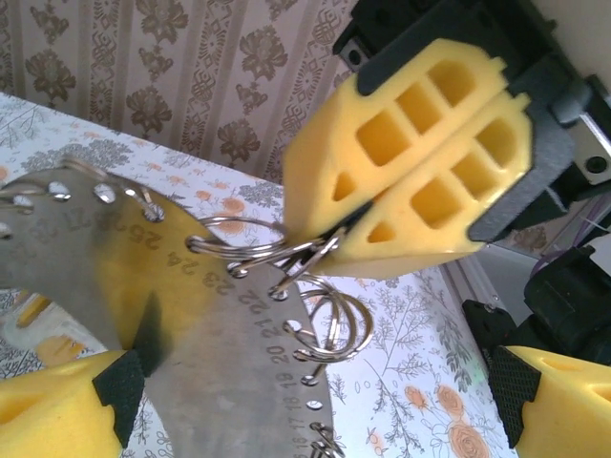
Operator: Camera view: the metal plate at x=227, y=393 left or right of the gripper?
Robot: Left
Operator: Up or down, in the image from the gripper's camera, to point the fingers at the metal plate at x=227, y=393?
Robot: Down
